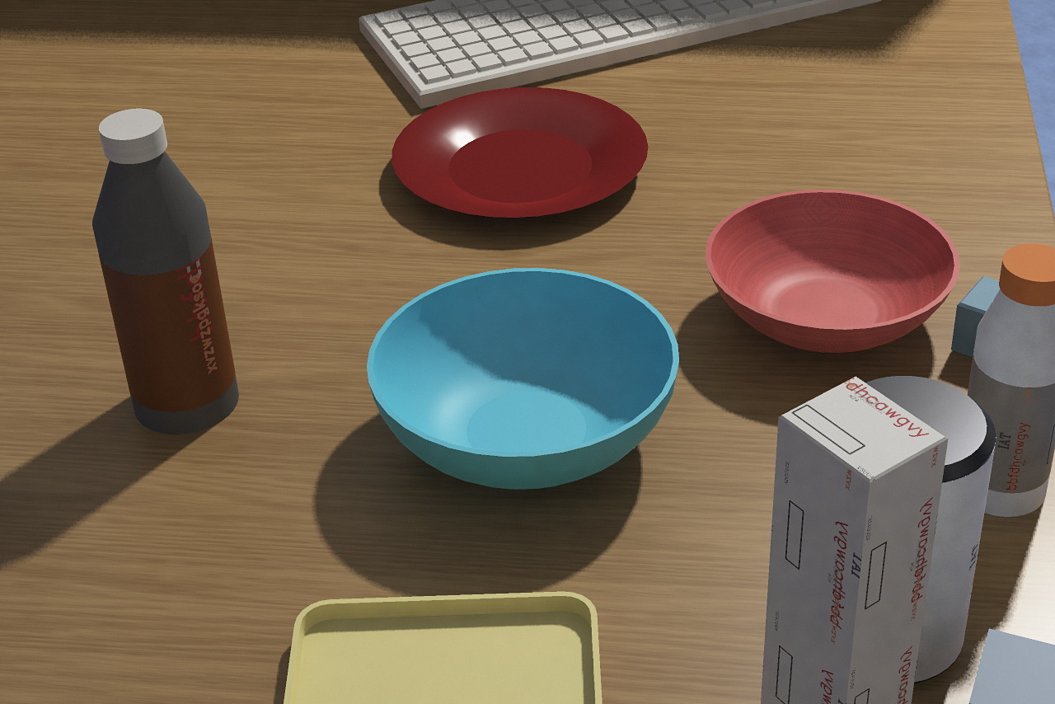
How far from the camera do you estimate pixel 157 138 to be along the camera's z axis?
80.9 centimetres

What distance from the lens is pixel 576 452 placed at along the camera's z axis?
792mm

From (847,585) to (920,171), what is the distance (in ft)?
1.74

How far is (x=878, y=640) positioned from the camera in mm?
615

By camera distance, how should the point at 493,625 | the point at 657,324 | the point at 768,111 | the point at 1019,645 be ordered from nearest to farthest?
the point at 1019,645
the point at 493,625
the point at 657,324
the point at 768,111

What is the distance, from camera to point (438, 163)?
1.09 m

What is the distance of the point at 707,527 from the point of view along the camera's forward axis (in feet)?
2.69

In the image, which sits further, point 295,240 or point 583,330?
point 295,240

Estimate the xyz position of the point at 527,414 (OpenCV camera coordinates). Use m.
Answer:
(0.000, 0.032, 0.887)

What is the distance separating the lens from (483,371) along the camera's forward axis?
90.9 cm

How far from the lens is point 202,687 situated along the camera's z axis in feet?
2.46

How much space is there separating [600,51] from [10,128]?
403 mm

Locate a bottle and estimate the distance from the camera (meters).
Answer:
[161,281], 0.834 meters

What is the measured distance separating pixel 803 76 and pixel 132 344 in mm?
530

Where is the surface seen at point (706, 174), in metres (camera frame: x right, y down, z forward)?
(0.112, -0.111, 1.077)

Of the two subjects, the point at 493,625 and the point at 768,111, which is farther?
the point at 768,111

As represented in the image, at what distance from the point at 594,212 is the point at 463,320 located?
16.9 cm

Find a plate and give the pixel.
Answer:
(519,152)

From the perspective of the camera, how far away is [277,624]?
77.9cm
